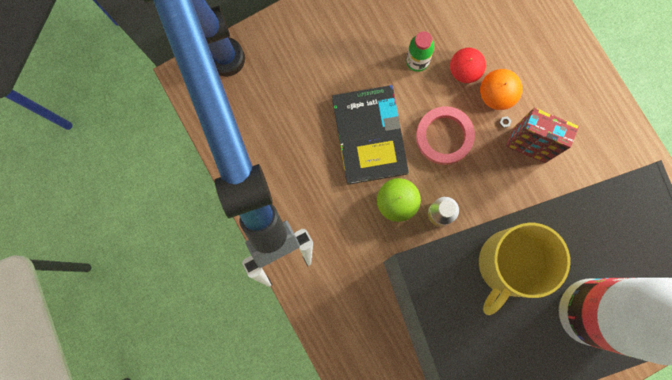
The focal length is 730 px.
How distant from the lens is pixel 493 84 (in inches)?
53.25

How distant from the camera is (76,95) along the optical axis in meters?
2.365

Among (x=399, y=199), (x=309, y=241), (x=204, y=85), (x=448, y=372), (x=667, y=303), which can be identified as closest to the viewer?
(x=667, y=303)

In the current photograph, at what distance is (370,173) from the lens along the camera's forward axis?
1.382m

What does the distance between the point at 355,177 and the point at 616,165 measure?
50.2 centimetres

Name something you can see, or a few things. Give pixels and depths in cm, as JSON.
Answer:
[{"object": "bottle", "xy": [420, 51], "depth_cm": 132.7}, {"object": "book", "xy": [370, 134], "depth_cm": 139.2}, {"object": "box", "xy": [542, 135], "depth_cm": 123.7}]

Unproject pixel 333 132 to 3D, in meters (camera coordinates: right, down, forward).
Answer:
(-0.005, -0.112, 1.417)

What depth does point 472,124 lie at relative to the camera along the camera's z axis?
1.388 meters

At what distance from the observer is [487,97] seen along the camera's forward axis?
4.477 ft

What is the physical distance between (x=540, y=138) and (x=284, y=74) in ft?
1.670

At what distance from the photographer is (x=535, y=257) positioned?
3.196 ft

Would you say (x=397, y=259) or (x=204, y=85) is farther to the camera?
(x=397, y=259)

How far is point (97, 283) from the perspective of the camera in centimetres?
228.6

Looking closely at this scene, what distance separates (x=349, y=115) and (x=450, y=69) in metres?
0.215

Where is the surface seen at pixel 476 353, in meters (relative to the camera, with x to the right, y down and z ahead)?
(0.187, 0.217, 0.964)

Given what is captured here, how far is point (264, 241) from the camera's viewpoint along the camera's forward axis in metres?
1.000

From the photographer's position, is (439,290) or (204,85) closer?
(204,85)

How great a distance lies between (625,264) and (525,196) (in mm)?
428
